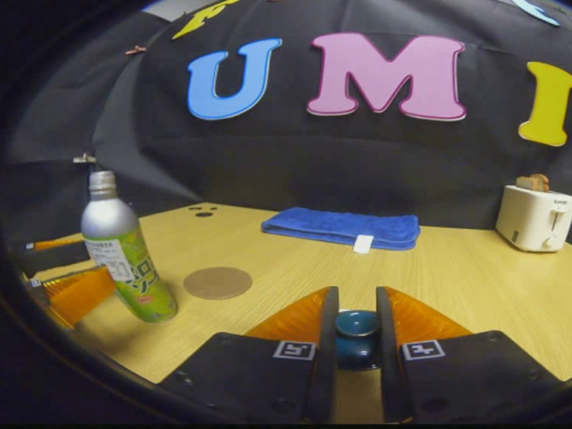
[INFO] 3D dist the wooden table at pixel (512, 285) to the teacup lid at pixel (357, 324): 13 in
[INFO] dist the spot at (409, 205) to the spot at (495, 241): 10 in
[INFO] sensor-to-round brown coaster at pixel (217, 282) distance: 12 in
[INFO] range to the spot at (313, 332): 3 in
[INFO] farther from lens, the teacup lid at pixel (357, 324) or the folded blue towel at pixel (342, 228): the folded blue towel
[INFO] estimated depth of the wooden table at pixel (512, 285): 8 in
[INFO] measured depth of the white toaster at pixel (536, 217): 9 in
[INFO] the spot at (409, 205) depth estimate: 20 in
